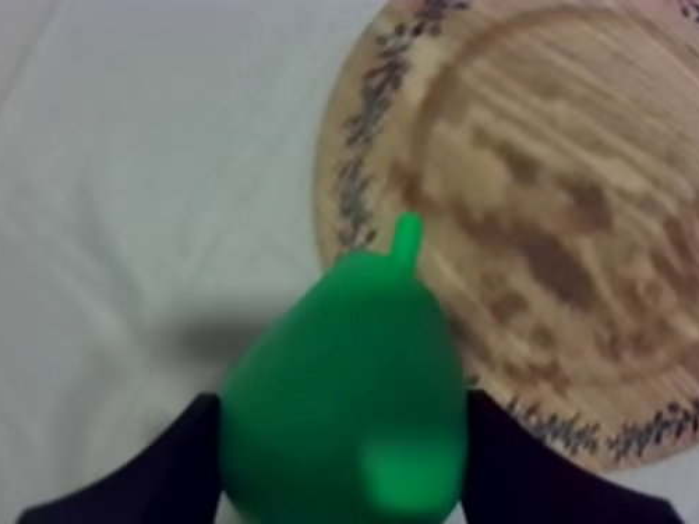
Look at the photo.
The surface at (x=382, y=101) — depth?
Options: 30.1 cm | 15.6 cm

30.1 cm

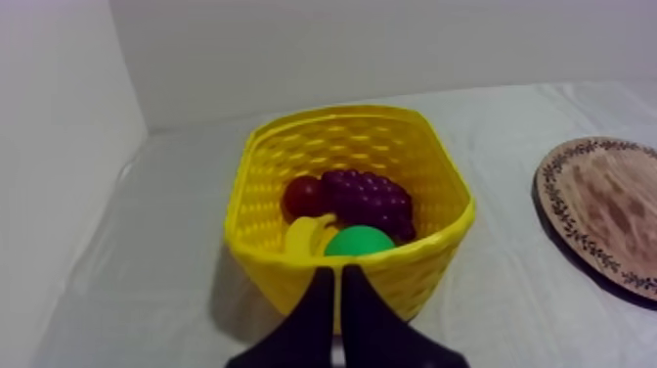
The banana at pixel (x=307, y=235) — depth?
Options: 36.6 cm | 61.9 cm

36.6 cm

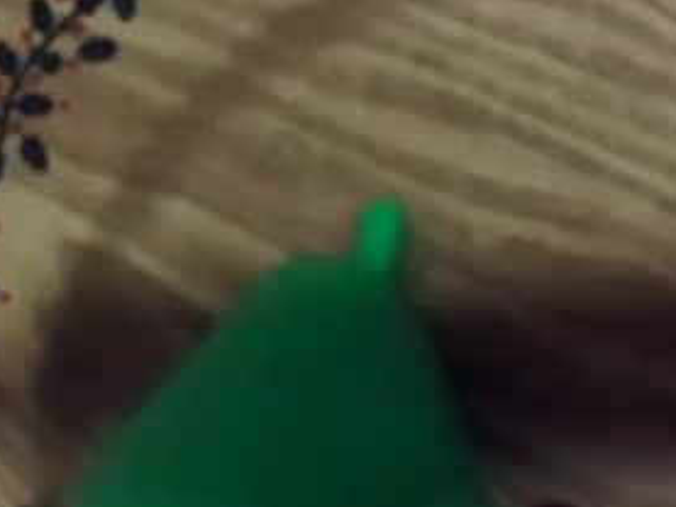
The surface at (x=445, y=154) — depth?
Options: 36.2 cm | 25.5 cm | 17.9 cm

17.9 cm

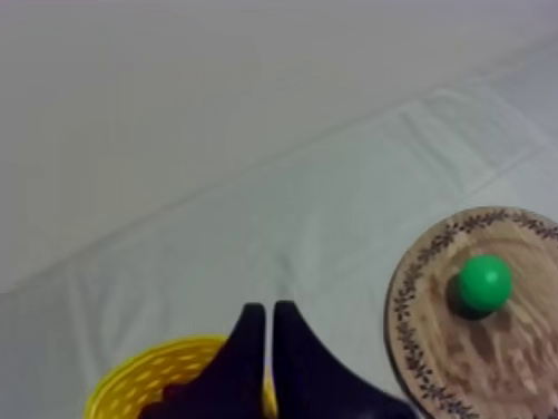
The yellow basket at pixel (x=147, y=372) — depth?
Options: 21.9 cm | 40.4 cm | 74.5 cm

40.4 cm

